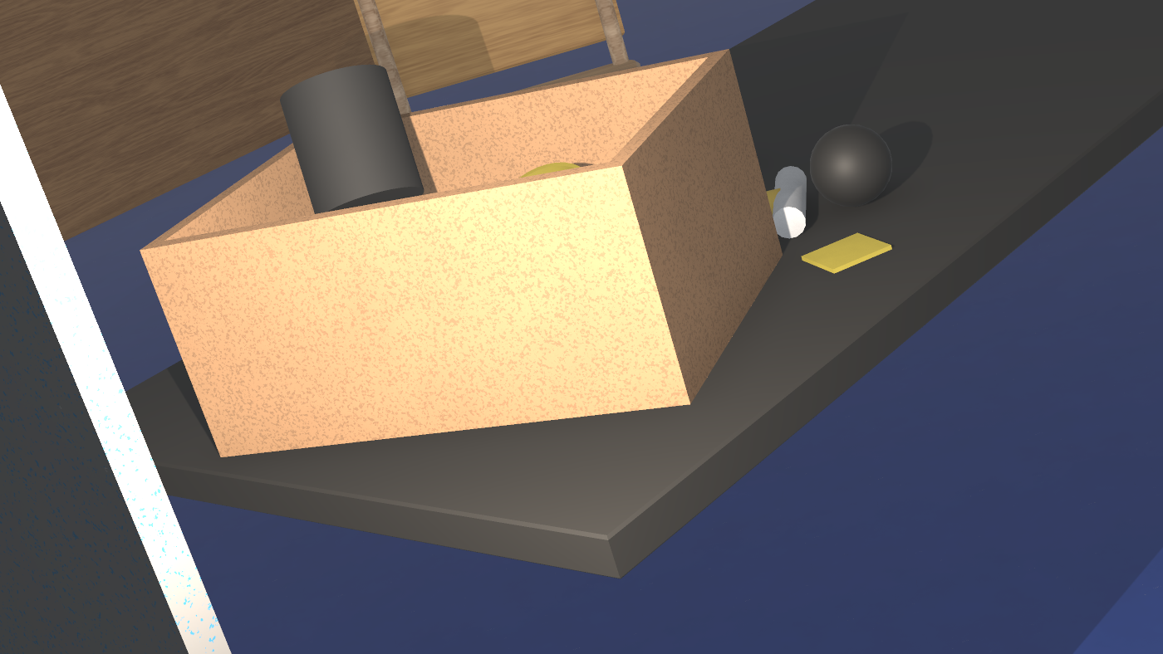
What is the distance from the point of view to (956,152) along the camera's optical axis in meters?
1.52

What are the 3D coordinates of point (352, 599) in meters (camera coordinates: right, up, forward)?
(-0.319, -0.380, 2.486)

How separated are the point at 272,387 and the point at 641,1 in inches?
193.50

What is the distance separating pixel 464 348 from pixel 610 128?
260mm

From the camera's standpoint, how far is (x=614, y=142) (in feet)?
4.58

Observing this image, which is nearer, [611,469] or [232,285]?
[611,469]

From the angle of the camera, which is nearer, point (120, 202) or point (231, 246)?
point (231, 246)

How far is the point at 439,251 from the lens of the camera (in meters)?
1.20

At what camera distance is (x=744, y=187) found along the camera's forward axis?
134.0 cm

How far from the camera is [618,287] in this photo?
3.822ft

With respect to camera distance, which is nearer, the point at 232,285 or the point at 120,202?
the point at 232,285

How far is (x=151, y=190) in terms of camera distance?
209.65 inches

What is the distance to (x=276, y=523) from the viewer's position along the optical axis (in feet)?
9.22

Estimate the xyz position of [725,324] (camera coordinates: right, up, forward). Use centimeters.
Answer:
(10.2, 0.1, 126.5)

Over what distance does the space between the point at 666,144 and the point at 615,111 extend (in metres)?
0.19

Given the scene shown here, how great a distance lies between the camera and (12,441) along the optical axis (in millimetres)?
847

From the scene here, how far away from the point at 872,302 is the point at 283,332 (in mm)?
418
